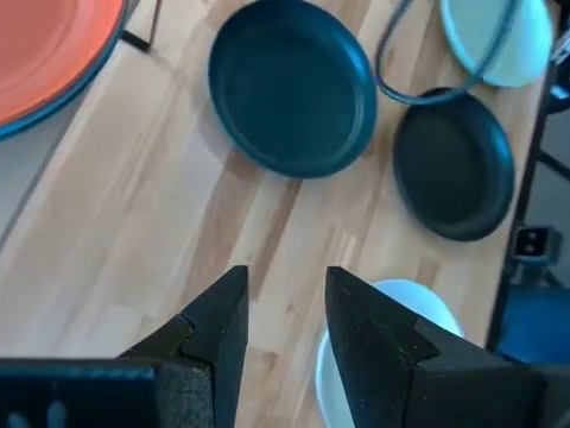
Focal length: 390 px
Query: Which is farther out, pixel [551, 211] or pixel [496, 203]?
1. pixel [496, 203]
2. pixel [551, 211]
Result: 2
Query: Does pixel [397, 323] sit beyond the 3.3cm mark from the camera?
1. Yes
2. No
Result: 1
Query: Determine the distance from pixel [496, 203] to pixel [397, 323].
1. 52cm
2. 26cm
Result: 1
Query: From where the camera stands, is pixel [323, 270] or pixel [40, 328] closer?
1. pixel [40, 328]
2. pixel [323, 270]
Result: 1
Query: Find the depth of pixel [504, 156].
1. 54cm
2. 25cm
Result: 1
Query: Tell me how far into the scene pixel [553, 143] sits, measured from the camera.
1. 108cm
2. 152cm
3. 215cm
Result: 3
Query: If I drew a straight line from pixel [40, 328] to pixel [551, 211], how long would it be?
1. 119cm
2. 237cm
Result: 2
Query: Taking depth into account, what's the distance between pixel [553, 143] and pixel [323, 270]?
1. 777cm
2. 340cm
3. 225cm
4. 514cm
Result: 3
